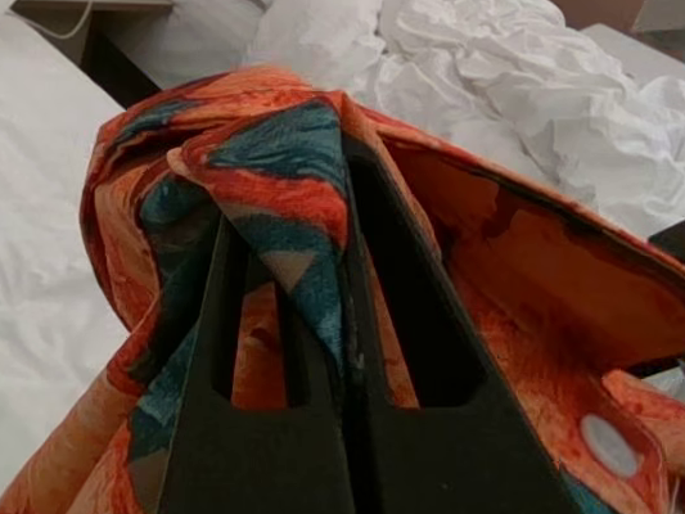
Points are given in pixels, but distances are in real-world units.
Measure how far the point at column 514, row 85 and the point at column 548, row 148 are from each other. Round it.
It comes to 11 cm.

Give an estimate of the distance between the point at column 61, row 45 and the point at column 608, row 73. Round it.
About 104 cm apart.

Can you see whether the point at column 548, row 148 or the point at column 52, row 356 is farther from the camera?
I'd go with the point at column 548, row 148.

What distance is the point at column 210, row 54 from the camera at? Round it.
Around 165 cm.

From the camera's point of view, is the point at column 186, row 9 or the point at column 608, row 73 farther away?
the point at column 186, row 9

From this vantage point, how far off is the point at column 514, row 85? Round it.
Looks like 130 cm.

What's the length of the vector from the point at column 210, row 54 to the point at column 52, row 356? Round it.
It comes to 112 cm.

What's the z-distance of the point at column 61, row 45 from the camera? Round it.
The depth is 164 cm.

